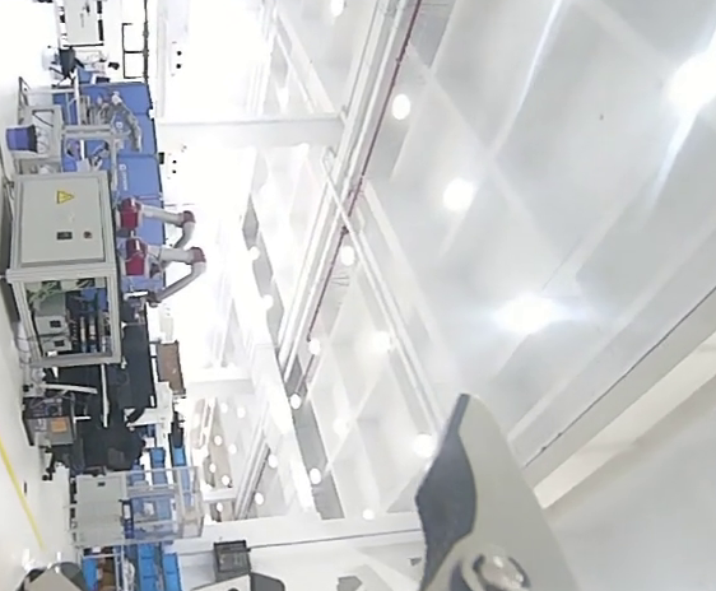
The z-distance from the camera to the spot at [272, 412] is 759.9 cm.
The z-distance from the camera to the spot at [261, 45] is 780.2 cm.
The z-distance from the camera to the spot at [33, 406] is 450.8 cm.
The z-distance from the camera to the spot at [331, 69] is 737.3 cm.
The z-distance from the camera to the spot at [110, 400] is 502.6 cm.
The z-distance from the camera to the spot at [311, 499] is 762.7 cm.
